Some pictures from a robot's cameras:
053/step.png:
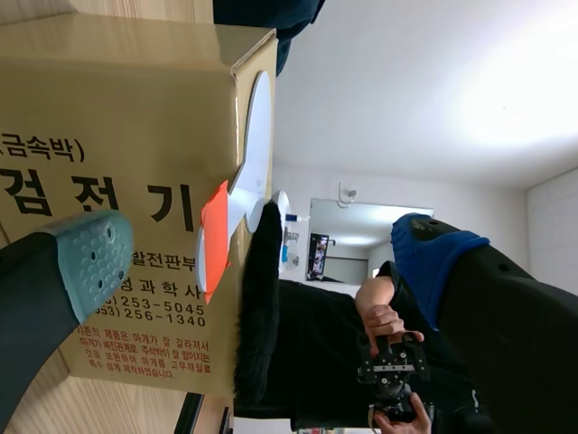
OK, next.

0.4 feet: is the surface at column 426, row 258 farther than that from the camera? nope
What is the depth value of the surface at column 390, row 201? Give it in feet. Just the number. 8.5
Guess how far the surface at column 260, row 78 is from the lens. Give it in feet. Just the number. 0.4
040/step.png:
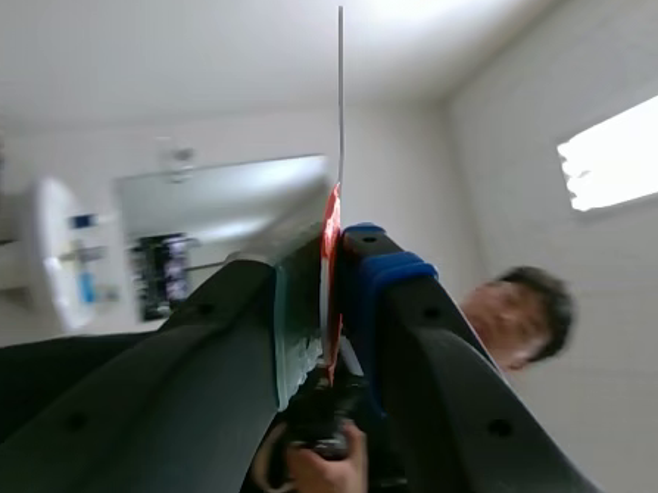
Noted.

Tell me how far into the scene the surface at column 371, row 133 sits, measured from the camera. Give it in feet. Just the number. 8.8
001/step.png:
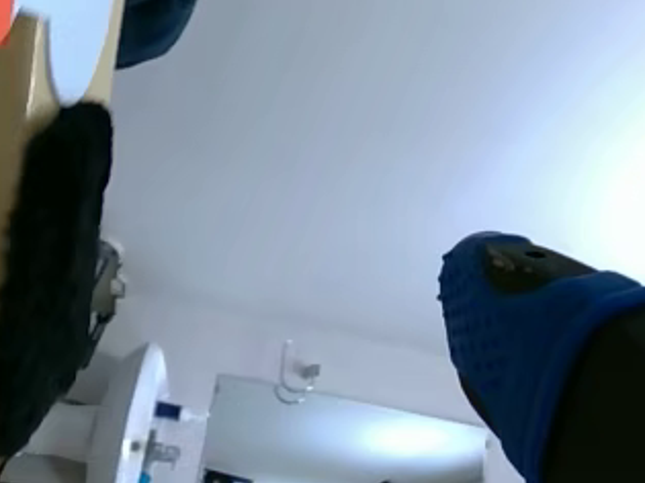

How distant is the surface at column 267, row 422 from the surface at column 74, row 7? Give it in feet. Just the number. 8.8
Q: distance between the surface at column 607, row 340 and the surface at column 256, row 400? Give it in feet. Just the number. 8.8
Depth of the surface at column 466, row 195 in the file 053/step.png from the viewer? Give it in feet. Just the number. 8.3
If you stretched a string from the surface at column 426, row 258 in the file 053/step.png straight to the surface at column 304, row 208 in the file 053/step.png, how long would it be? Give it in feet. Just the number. 8.4
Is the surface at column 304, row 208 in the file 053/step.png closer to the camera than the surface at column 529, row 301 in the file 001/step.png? nope
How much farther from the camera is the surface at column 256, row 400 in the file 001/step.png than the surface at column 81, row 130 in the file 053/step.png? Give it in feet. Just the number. 8.5
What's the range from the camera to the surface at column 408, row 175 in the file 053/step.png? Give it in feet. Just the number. 8.3
